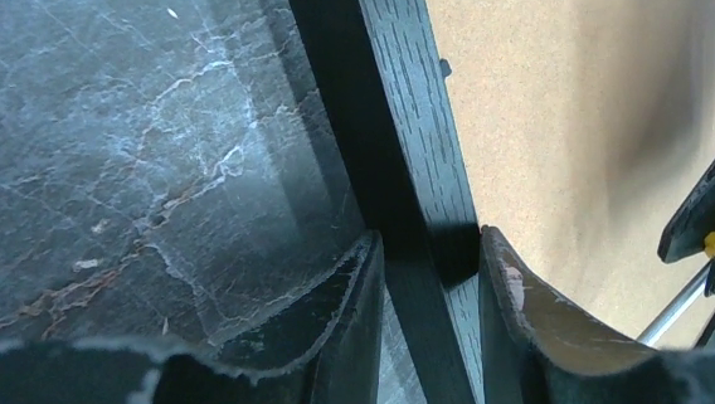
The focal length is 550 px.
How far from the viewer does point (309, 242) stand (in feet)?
0.464

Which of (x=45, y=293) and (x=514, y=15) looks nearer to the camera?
(x=45, y=293)

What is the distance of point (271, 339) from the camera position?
7.9cm

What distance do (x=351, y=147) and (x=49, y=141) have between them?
62 millimetres

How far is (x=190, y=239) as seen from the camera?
0.123 meters

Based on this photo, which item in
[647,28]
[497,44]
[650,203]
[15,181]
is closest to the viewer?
[15,181]

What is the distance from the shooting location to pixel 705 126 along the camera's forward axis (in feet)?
0.818

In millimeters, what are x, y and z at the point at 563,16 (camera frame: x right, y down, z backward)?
(64, -57, -158)

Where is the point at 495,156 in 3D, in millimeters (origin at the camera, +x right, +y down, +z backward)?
(40, -13, -152)

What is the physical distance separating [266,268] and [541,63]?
9.8 centimetres

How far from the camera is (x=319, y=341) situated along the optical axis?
0.078 metres

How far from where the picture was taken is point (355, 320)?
88mm

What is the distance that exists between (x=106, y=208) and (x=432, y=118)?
7.0 cm

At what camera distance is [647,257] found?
0.232m

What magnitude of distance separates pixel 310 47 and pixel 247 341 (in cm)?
7.3

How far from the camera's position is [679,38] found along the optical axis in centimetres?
21.3

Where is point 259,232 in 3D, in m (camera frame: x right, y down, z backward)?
(-0.022, 0.007, -0.133)

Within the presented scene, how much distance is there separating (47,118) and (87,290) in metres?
0.033

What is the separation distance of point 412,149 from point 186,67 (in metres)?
0.050

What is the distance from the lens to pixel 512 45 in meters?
0.147

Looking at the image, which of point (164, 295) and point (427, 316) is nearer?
point (164, 295)

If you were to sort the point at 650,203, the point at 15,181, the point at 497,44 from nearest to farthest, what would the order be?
the point at 15,181 < the point at 497,44 < the point at 650,203
